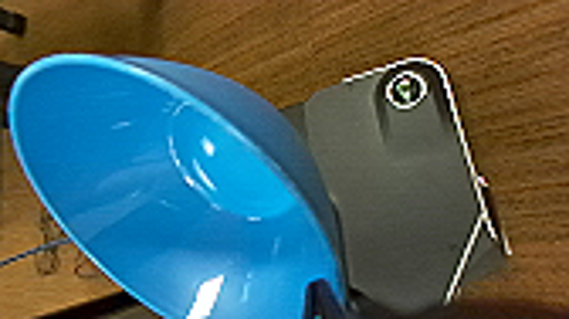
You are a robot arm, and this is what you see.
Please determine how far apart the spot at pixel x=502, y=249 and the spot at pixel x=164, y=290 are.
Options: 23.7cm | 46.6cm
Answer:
46.6cm
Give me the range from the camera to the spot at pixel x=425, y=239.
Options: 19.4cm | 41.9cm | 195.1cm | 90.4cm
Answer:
41.9cm
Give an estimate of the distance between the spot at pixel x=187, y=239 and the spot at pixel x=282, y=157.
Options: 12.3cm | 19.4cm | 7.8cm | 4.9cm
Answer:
12.3cm
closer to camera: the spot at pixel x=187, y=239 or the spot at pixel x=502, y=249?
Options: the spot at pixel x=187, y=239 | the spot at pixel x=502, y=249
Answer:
the spot at pixel x=187, y=239
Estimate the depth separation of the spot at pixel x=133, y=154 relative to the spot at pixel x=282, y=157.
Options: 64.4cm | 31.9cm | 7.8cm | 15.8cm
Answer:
7.8cm
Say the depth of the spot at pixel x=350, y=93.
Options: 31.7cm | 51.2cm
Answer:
51.2cm
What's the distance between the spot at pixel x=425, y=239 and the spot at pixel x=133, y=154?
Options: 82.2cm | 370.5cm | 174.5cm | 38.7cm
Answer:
38.7cm
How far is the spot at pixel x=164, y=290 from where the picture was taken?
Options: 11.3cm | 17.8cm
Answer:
17.8cm
